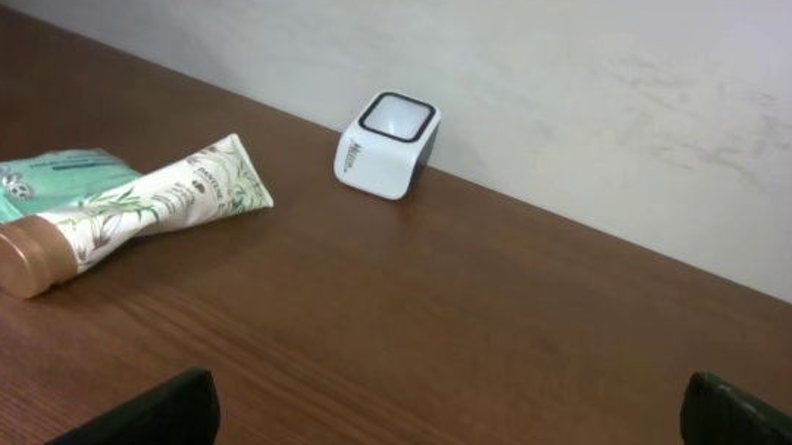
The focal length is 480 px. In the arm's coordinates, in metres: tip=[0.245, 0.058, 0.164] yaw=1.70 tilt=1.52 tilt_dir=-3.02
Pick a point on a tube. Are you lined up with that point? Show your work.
Tube: pixel (146, 200)
Spot straight below the gripper: below the image
Offset right in the image ≈ -0.203 m
Offset up in the image ≈ 0.251 m
Image right, in the arm's axes = (cos(yaw), sin(yaw)) = (cos(1.70), sin(1.70)) = (-0.129, 0.992)
Image up, in the arm's axes = (-sin(yaw), cos(yaw)) = (-0.992, -0.129)
Move = offset right × image right + offset up × image up = -0.203 × (-0.129, 0.992) + 0.251 × (-0.992, -0.129) = (-0.223, -0.234) m
New position = tip + move = (0.245, 0.058) + (-0.223, -0.234) = (0.022, -0.176) m
Distance to move = √((-0.223)² + (-0.234)²) = 0.323 m
Lined up (within 0.02 m)? 0.323 ≥ 0.02, so no
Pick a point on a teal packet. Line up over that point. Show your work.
Teal packet: pixel (49, 182)
Spot straight below the gripper: below the image
Offset right in the image ≈ -0.276 m
Offset up in the image ≈ 0.256 m
Image right, in the arm's axes = (cos(yaw), sin(yaw)) = (cos(1.70), sin(1.70)) = (-0.129, 0.992)
Image up, in the arm's axes = (-sin(yaw), cos(yaw)) = (-0.992, -0.129)
Move = offset right × image right + offset up × image up = -0.276 × (-0.129, 0.992) + 0.256 × (-0.992, -0.129) = (-0.218, -0.307) m
New position = tip + move = (0.245, 0.058) + (-0.218, -0.307) = (0.027, -0.249) m
Distance to move = √((-0.218)² + (-0.307)²) = 0.377 m
Lined up already (within 0.02 m)? 0.377 ≥ 0.02, so no
